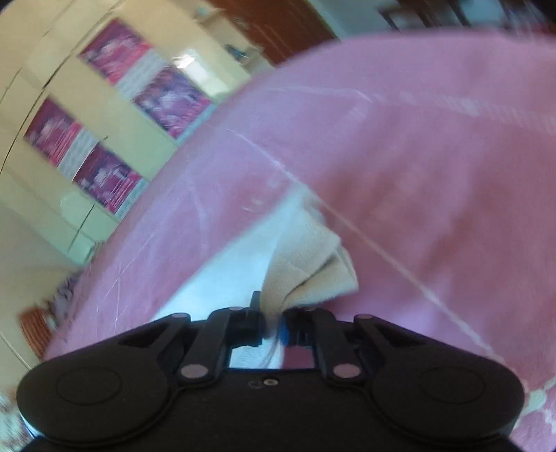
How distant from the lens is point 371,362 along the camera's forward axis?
68 mm

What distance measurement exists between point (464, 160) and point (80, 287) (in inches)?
66.15

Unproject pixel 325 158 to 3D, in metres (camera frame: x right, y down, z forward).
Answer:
(0.058, -0.091, 0.281)

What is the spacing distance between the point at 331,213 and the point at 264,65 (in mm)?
2356

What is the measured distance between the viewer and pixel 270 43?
2000 millimetres

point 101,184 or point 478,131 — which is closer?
point 478,131

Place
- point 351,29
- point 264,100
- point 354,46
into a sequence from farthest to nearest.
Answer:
point 351,29
point 264,100
point 354,46

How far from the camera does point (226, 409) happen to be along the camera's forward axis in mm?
45

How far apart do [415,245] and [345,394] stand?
5.30 inches

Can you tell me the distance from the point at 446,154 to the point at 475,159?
0.029 m

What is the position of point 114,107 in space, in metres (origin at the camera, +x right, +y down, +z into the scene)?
(-1.138, -0.939, 1.443)

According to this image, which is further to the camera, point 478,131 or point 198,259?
point 198,259

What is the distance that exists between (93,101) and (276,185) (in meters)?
1.902

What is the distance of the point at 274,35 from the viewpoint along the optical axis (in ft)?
6.473

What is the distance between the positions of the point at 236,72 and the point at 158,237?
1.679 metres

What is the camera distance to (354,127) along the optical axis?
0.280 meters

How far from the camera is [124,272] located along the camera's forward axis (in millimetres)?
581

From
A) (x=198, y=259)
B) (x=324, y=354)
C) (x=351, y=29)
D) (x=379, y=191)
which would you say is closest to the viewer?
(x=324, y=354)

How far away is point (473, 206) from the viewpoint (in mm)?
137

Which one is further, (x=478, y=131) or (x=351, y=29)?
(x=351, y=29)

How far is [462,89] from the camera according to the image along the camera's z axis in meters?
0.196

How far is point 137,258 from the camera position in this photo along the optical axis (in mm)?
553

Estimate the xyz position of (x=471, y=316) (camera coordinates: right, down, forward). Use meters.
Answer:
(0.106, 0.042, 0.105)
